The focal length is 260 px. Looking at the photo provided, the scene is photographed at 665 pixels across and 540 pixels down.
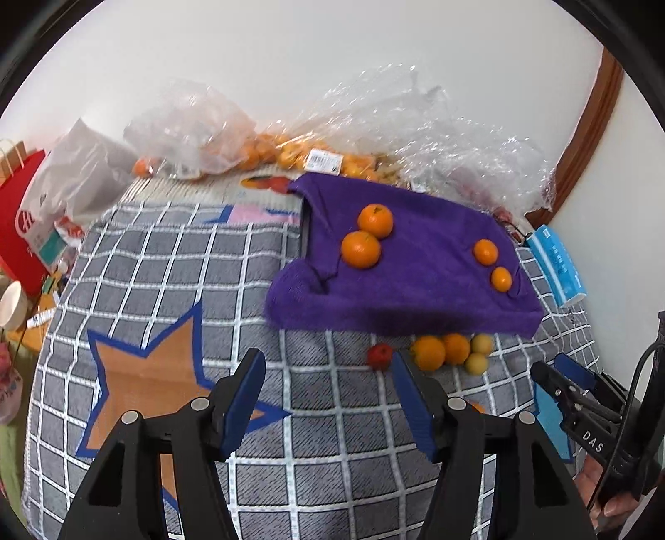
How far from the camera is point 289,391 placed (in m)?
0.18

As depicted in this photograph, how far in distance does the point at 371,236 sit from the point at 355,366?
0.440 ft

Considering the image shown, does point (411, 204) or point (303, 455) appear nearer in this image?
point (303, 455)

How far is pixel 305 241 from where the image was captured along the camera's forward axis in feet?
0.88

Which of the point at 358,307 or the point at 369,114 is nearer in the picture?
the point at 358,307

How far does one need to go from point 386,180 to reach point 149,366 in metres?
0.40

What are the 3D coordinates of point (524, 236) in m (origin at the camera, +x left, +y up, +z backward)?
(-0.421, 0.112, -0.419)

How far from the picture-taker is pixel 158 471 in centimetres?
5.1

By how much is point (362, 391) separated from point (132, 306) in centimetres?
22.9

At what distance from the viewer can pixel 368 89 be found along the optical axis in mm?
292

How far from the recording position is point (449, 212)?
0.35 meters

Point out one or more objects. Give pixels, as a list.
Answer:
- red paper bag (21, 233)

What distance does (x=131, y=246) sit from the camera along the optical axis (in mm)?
229

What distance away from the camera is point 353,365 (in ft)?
0.70

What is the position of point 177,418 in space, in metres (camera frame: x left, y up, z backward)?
(0.047, -0.041, -0.062)

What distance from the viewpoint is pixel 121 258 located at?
21.8 centimetres

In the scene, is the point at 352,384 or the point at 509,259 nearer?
the point at 352,384

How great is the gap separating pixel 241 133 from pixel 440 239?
0.32 meters
